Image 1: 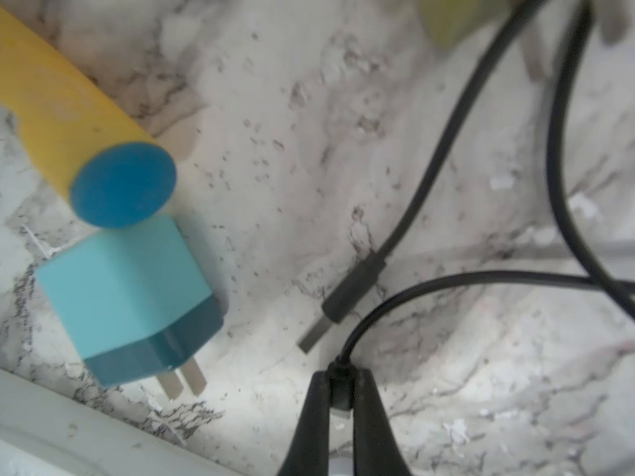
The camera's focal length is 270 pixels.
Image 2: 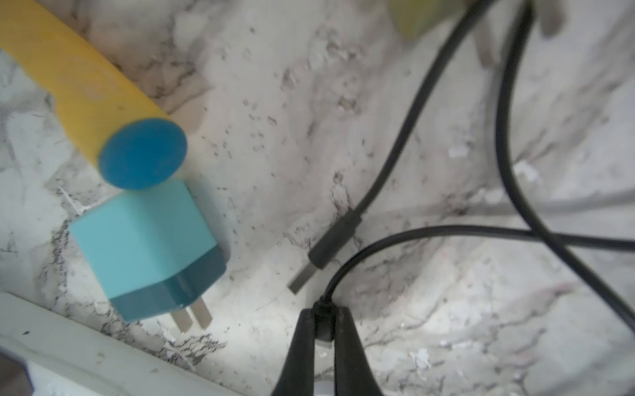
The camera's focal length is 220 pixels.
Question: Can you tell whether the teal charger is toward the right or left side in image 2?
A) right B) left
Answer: B) left

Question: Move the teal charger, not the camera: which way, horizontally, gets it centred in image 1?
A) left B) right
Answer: B) right

